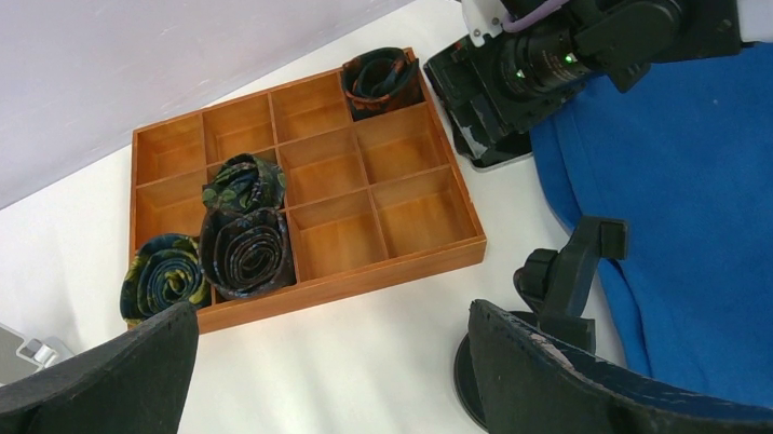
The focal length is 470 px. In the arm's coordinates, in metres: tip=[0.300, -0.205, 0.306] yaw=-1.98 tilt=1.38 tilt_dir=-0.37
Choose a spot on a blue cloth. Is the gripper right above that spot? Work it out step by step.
Blue cloth: pixel (662, 156)
Going straight down, the gripper lands at: (401, 432)
Error right in the picture ≈ 0.259 m
Error up in the picture ≈ 0.222 m
Picture right, in the arm's axes = (cos(yaw), sin(yaw)) = (cos(-1.98), sin(-1.98)) = (-0.398, -0.917)
Picture up, in the arm's axes = (-sin(yaw), cos(yaw)) = (0.917, -0.398)
Move = error right · picture right + error up · picture up = 0.259 · (-0.398, -0.917) + 0.222 · (0.917, -0.398) = (0.100, -0.326) m
Target = tip + move = (0.300, -0.205) + (0.100, -0.326) = (0.400, -0.531) m
Length of the move = √(0.100² + (-0.326)²) = 0.341 m
Lined up (within 0.02 m)? 0.341 ≥ 0.02, so no
